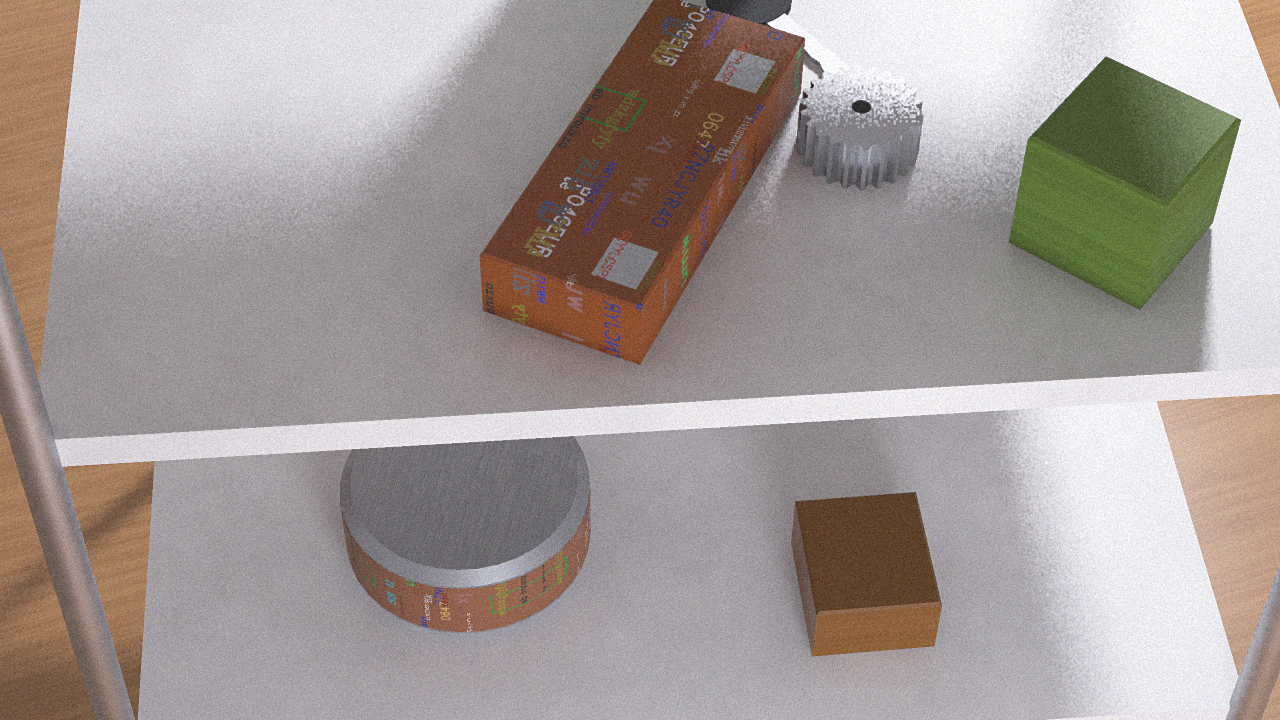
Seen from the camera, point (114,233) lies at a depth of sixty-eight centimetres.
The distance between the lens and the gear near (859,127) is sixty-eight centimetres.
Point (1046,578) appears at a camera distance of eighty-one centimetres.
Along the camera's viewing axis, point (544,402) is sixty-four centimetres out.
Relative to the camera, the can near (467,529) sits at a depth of seventy-eight centimetres.
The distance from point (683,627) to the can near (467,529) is eight centimetres.
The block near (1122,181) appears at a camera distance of sixty-three centimetres.
